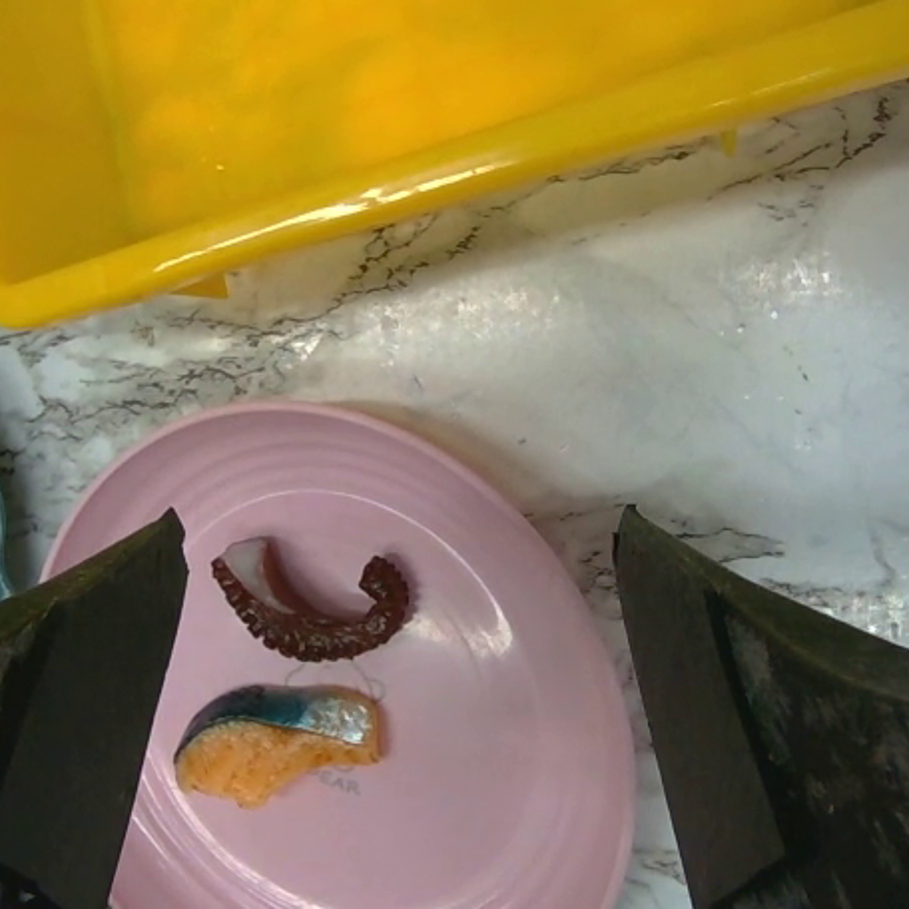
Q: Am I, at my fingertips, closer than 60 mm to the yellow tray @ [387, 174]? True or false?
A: False.
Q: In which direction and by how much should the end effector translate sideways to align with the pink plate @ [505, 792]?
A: For the fingers to line up with the pink plate @ [505, 792], the hand should shift 29 mm right.
